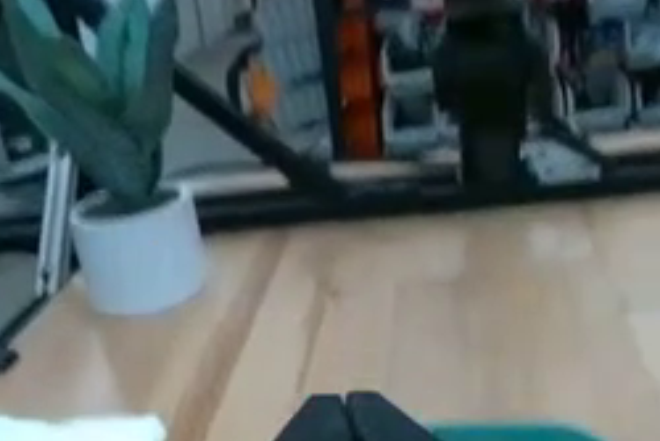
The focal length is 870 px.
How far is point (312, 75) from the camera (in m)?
2.794
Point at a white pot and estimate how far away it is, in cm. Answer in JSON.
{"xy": [138, 249], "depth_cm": 59.9}
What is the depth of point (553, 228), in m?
0.637
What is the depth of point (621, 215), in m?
0.642
